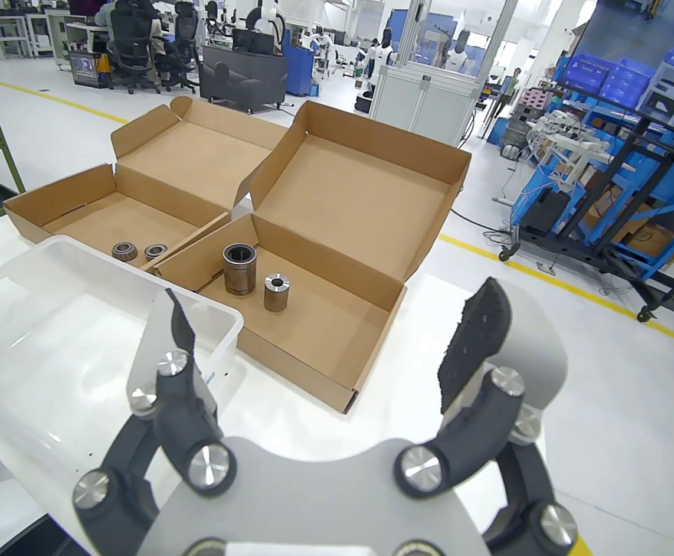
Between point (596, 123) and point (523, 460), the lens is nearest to point (523, 460).
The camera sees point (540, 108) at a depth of 3526 millimetres.
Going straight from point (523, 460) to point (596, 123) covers 4109 millimetres.
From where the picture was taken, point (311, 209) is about 506 millimetres away.
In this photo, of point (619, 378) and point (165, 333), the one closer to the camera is point (165, 333).
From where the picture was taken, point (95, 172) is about 536 millimetres away.
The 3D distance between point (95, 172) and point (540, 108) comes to 4771 millimetres.
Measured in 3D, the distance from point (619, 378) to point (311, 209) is 1725 millimetres.
